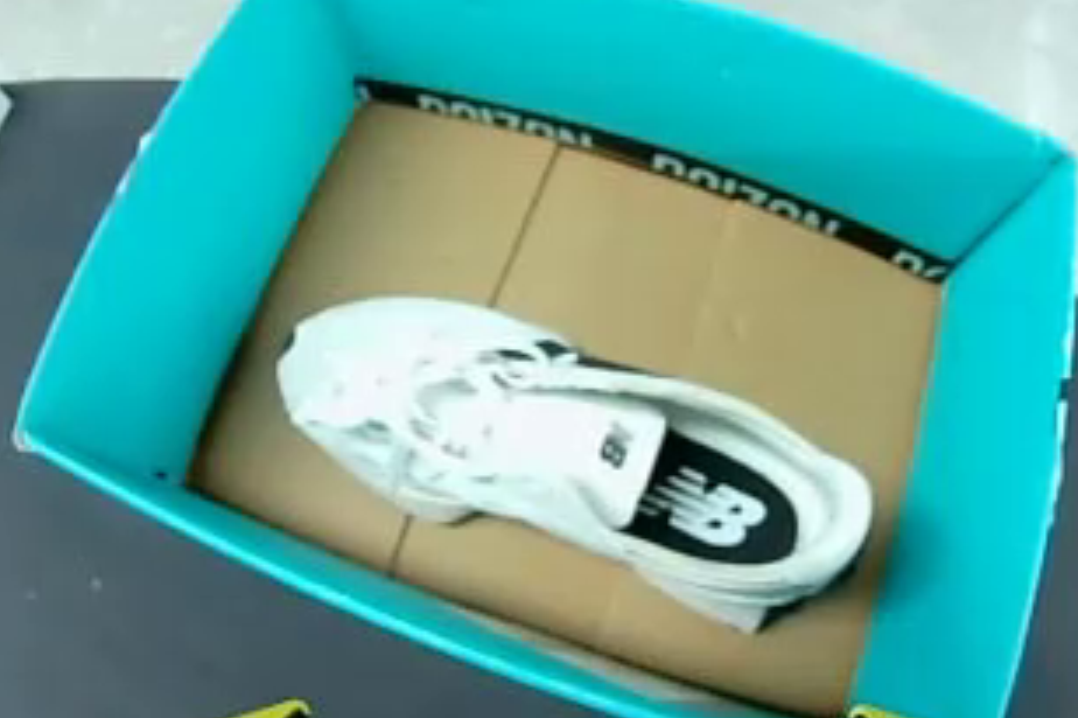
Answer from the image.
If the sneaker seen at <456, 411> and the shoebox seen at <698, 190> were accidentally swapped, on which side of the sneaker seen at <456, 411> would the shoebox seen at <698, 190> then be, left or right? left
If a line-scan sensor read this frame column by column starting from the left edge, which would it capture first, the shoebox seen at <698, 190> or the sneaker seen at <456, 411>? the sneaker
